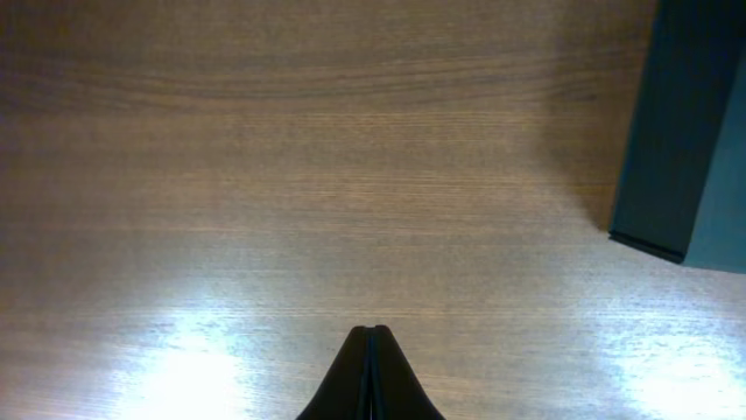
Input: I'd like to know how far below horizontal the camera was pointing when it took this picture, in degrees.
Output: Roughly 80°.
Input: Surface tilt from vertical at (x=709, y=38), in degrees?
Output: Roughly 2°.
